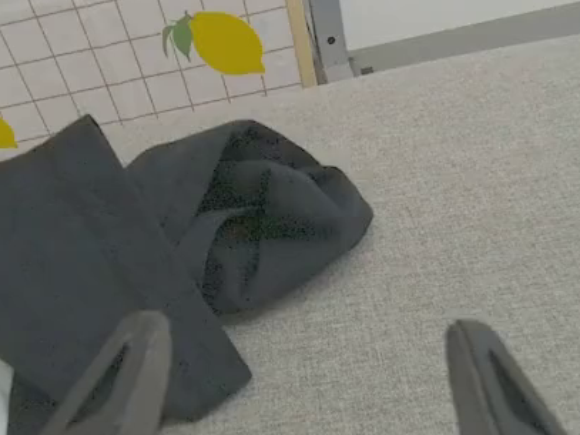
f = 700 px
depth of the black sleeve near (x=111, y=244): 233 millimeters
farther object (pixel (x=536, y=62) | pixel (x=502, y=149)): Pixel (x=536, y=62)
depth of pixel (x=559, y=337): 229 millimeters
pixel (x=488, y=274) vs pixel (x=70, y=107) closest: Pixel (x=488, y=274)
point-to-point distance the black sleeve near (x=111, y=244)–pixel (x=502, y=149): 182 millimeters
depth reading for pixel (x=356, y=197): 287 millimeters
